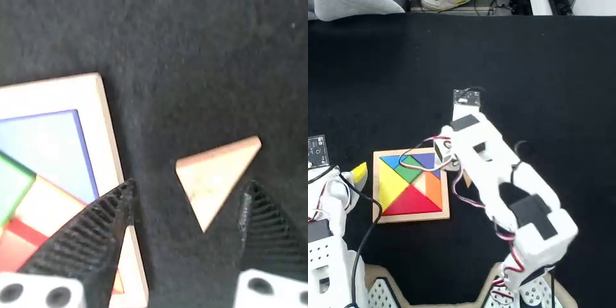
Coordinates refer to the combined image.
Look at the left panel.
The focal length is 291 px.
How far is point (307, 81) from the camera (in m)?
0.108
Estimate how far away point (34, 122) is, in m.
0.116
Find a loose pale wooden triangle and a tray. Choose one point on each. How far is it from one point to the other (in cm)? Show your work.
Loose pale wooden triangle: at (216, 176), depth ≈ 12.2 cm
Tray: at (104, 109), depth ≈ 11.3 cm
Gap in the image plane ≈ 5.2 cm
Depth gap = 12.2 - 11.3 = 0.9 cm
Total distance = √(gap in the image plane² + depth gap²) = √(5.2² + 0.9²) = 5.3 cm
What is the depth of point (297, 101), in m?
0.112
